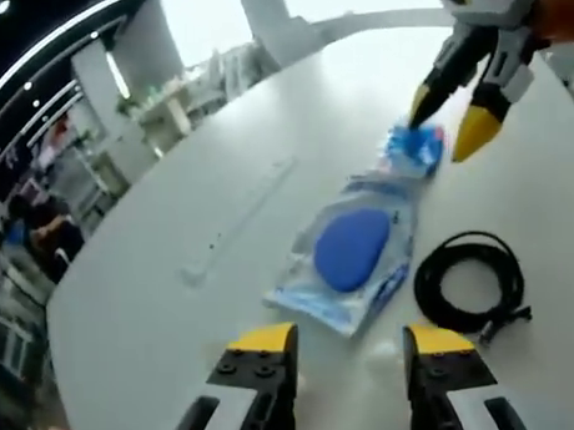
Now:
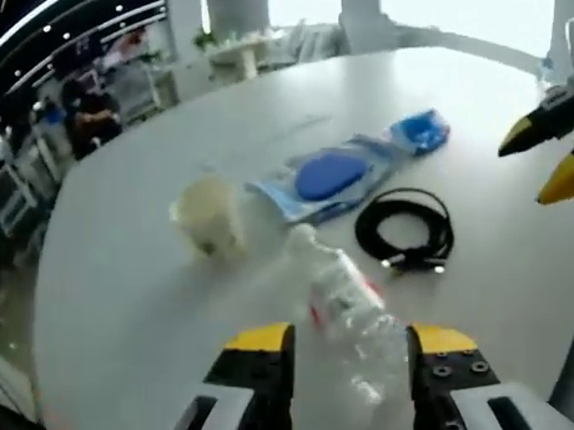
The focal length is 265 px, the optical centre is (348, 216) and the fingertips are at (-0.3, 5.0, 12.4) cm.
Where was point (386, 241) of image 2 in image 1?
[458, 307]
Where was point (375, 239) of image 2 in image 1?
[445, 307]
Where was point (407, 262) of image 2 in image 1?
[493, 328]
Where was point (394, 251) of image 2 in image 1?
[476, 318]
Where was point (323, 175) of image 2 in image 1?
[350, 249]
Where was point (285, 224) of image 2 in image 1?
[347, 343]
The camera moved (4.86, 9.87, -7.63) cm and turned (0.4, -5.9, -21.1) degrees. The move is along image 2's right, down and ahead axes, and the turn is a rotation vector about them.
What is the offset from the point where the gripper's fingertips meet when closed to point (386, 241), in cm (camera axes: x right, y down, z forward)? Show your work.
Same point in image 1: (458, 307)
Lens distortion: too large to triangulate
Estimated depth: about 28.4 cm
Right of the camera = (x - centre x) * depth / focal length = (386 - 348) * 28.4 / 265 = 4.1 cm
Down from the camera = (y - centre y) * depth / focal length = (241 - 216) * 28.4 / 265 = 2.7 cm
Offset = (right, down, depth) - fingertips = (4.1, 2.7, 28.4) - (-0.3, 5.0, 12.4) = (4.4, -2.3, 16.0) cm
Between the fingers? no
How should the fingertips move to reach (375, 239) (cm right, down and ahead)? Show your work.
Same point in image 1: (445, 307)
Lens distortion: too large to triangulate
Estimated depth: about 29.0 cm
Right of the camera = (x - centre x) * depth / focal length = (375 - 348) * 29.0 / 265 = 3.0 cm
Down from the camera = (y - centre y) * depth / focal length = (239 - 216) * 29.0 / 265 = 2.5 cm
Offset = (right, down, depth) - fingertips = (3.0, 2.5, 29.0) - (-0.3, 5.0, 12.4) = (3.3, -2.5, 16.6) cm
Between the fingers? no
